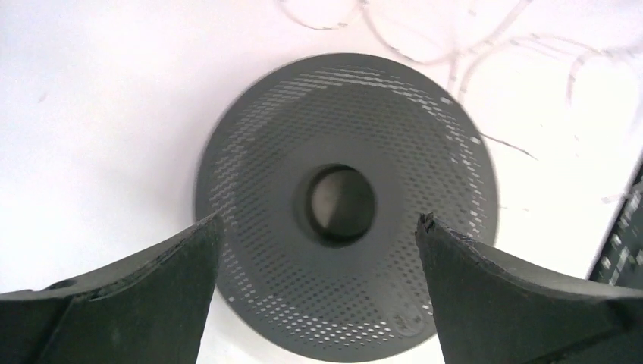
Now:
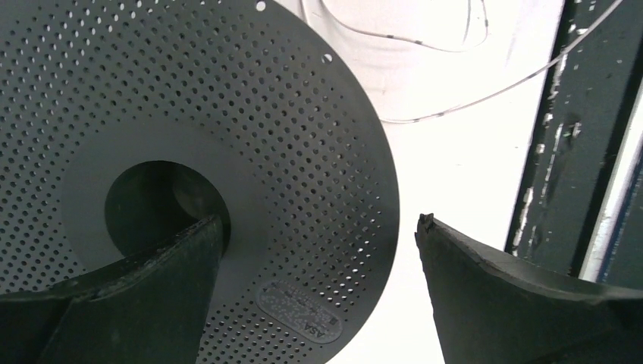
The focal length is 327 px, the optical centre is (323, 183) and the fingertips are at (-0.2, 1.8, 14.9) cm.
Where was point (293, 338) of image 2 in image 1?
[382, 323]
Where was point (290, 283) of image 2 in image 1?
[397, 277]
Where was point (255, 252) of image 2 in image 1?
[382, 244]
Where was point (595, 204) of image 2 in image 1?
out of view
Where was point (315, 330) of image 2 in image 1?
[401, 322]
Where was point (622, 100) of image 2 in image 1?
out of view
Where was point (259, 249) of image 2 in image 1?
[386, 243]
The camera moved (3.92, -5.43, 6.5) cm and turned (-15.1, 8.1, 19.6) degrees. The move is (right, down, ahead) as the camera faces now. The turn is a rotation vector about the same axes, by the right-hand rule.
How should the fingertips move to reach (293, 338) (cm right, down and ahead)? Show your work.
In image 1: (382, 323)
Lens distortion: small
Without the rotation = (382, 323) rotated by (15.1, -8.1, -19.6) degrees = (359, 212)
Shift in y = 212 − 338 = -126 px
Pixels from centre = 212 − 183 = 29 px
Depth = (focal length × move down − pixels from centre × move ahead) ÷ shift = (327 × (-5.43) − 29 × 6.5) ÷ (-126) = (-1775.61 − 188.5) ÷ (-126) = -1964.11 ÷ (-126) = 15.6 cm
Right of the camera = (x − centre x) × depth ÷ focal length = (293 − 323) × 15.6 ÷ 327 = -1.4 cm
Down from the camera = (y − centre y) × depth ÷ focal length = (338 − 183) × 15.6 ÷ 327 = 7.4 cm
Offset = (right, down, depth) − fingertips = (-1.4, 7.4, 15.6) − (-0.2, 1.8, 14.9) = (-1.2, 5.6, 0.7) cm
Between the fingers? no
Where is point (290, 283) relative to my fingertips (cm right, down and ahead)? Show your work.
In image 1: (397, 277)
Lens distortion: small
Without the rotation = (397, 277) rotated by (15.1, -8.1, -19.6) degrees = (360, 168)
Shift in y = 168 − 283 = -115 px
Pixels from centre = 168 − 183 = -15 px
Depth = (focal length × move down − pixels from centre × move ahead) ÷ shift = (327 × (-5.43) − (-15) × 6.5) ÷ (-115) = (-1775.61 − (-97.5)) ÷ (-115) = -1678.11 ÷ (-115) = 14.6 cm
Right of the camera = (x − centre x) × depth ÷ focal length = (290 − 323) × 14.6 ÷ 327 = -1.5 cm
Down from the camera = (y − centre y) × depth ÷ focal length = (283 − 183) × 14.6 ÷ 327 = 4.5 cm
Offset = (right, down, depth) − fingertips = (-1.5, 4.5, 14.6) − (-0.2, 1.8, 14.9) = (-1.3, 2.7, -0.3) cm
Between the fingers? maybe
